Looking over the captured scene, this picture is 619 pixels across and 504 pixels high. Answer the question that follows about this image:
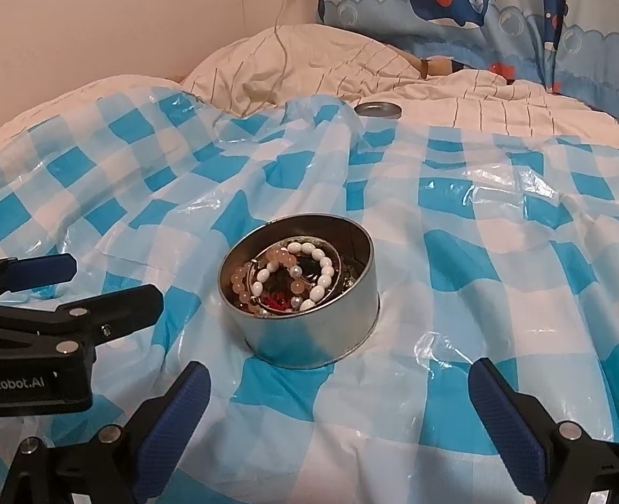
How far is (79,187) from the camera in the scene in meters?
0.32

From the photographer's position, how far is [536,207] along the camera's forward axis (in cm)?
27.2

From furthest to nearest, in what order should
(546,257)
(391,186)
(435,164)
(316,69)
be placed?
(316,69)
(435,164)
(391,186)
(546,257)

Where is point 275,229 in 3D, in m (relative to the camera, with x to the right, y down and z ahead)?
(-0.025, -0.016, 0.237)

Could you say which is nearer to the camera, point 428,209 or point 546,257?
point 546,257

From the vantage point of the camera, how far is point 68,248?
287 mm

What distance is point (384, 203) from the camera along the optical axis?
0.966 ft

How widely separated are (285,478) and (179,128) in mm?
499

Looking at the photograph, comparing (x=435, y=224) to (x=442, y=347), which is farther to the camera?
(x=435, y=224)

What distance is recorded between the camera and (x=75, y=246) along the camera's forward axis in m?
0.29

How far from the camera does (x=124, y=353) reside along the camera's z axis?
0.20 metres

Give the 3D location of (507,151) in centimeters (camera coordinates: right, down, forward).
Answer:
(26.7, -14.3, 37.6)

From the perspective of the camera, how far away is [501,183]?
302 mm

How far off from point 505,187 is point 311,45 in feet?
2.58

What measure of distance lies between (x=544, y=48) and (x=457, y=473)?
3.489 ft

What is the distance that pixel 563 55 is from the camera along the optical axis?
59.3cm

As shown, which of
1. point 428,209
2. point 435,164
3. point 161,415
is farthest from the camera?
point 435,164

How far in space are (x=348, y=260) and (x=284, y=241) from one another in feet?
0.17

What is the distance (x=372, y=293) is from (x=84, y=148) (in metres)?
0.41

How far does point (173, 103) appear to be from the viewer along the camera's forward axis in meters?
0.47

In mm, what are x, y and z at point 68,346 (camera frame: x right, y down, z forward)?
(-66, 24, 68)

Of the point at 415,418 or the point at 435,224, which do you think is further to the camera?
the point at 435,224

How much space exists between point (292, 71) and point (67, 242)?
70.4cm
